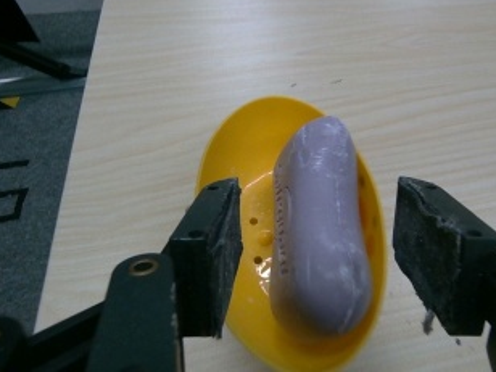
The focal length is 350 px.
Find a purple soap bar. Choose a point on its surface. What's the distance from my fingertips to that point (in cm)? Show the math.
Where the fingertips would meet: at (319, 202), depth ≈ 11.4 cm
Purple soap bar: at (321, 282), depth ≈ 11.4 cm
Ahead = object depth − fingertip depth = 11.4 − 11.4 = 0.0 cm
Right of the fingertips ≈ 0.1 cm
Down from the fingertips ≈ 2.6 cm
Straight-line distance = √(ahead² + right² + down²) = √(0.0² + 0.1² + 2.6²) = 2.6 cm
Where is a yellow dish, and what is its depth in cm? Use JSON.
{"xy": [253, 134], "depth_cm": 18.0}
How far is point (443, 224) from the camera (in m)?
0.076
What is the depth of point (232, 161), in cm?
17.3
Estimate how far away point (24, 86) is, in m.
1.086
